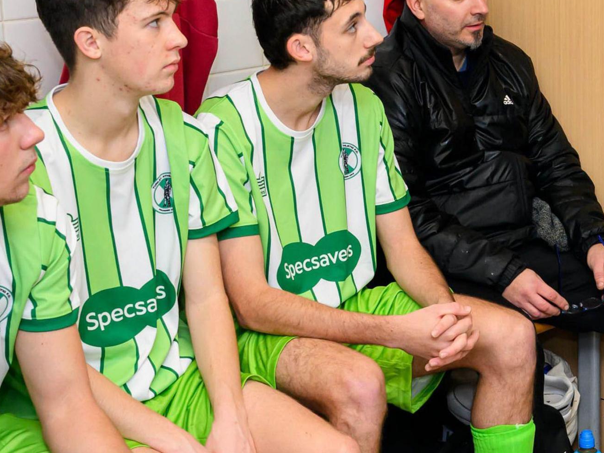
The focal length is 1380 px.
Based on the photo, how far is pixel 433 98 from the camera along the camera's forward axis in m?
3.00

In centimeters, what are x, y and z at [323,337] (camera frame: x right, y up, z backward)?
(4, -21, -262)

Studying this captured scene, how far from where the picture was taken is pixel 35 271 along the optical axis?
216 cm

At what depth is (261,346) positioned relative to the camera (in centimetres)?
265

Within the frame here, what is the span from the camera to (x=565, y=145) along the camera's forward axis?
314cm

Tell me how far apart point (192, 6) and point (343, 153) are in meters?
0.43

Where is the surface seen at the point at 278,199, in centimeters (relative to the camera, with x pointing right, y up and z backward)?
(-5, 5, -270)

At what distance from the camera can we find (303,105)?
106 inches

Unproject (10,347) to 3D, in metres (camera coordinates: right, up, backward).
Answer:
(-0.45, -0.19, -2.20)

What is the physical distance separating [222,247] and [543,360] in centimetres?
82

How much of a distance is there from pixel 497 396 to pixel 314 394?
39 cm

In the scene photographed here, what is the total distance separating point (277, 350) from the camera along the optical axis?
8.59ft

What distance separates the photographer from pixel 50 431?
2189mm

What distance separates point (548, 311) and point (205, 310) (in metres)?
0.79

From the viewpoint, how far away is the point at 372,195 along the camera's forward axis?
9.29 ft

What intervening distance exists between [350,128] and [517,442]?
0.70 metres

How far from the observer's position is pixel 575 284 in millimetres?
3031
